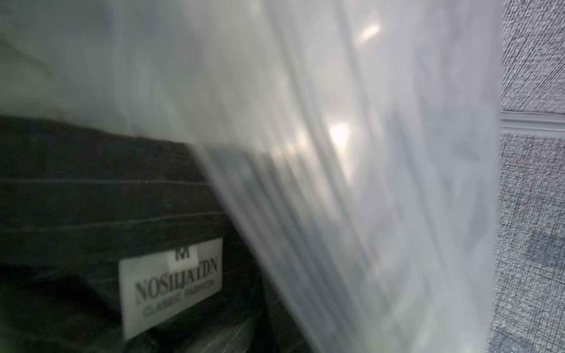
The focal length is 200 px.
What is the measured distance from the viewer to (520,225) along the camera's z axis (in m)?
0.482

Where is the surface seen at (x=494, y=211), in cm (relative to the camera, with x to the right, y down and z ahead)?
(53.5, 7.8, 51.1)

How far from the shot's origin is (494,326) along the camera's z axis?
18.84 inches

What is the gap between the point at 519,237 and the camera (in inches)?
18.88

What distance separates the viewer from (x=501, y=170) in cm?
51.4

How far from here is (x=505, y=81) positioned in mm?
445

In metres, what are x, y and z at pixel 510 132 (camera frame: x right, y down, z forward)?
(0.576, -0.116, 0.511)

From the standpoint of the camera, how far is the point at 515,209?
1.609 feet

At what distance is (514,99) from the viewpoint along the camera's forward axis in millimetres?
477

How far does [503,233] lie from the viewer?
496 millimetres
